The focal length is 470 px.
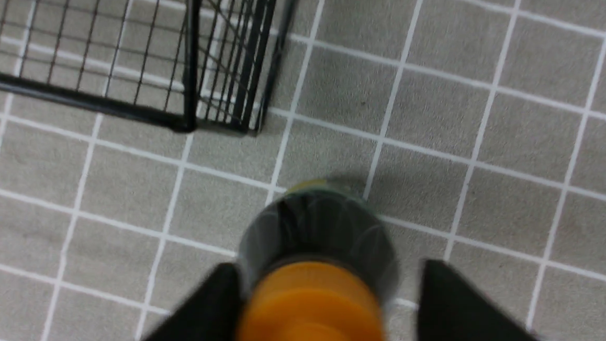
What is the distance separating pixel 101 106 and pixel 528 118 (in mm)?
207

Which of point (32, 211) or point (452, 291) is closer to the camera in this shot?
point (452, 291)

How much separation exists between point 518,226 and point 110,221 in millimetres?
216

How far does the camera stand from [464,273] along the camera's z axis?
0.814 feet

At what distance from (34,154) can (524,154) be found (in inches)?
10.21

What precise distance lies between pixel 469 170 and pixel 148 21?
0.187m

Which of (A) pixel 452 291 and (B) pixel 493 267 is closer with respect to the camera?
(A) pixel 452 291

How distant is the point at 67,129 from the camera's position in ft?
0.848

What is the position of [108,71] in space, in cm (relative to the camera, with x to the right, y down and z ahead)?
(-10.4, -5.3, 25.7)

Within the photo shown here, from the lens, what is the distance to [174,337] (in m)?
0.082

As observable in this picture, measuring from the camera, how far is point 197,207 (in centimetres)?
25.5

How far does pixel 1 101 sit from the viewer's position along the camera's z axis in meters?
0.260

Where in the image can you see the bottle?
[317, 228]

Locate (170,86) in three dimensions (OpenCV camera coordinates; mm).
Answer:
(-71, -45, 255)

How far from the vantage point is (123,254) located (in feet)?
0.845

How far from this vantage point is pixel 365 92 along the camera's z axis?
0.250m

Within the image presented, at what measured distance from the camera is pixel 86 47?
0.257 meters

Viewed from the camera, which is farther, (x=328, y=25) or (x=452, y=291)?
(x=328, y=25)
